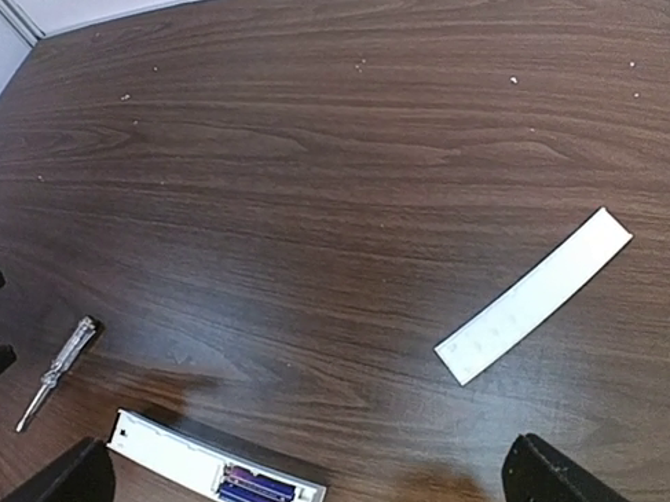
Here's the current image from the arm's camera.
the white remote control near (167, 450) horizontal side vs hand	Left
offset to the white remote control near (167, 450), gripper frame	Left 89 mm / down 153 mm / forward 123 mm
